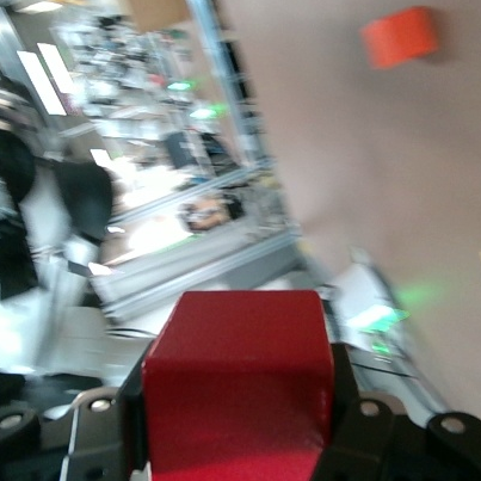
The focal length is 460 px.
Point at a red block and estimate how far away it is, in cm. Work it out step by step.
Pixel: (239, 363)
Endpoints: (143, 386), (332, 386)
Span in pixels = 332 − 143 = 189 px
Actual span ≈ 4.8 cm
Depth = focal length × actual span ÷ span in pixels = 460 × 4.8 ÷ 189 = 11.7 cm
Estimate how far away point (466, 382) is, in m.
0.779
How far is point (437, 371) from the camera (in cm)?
88.9
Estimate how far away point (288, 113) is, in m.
1.166
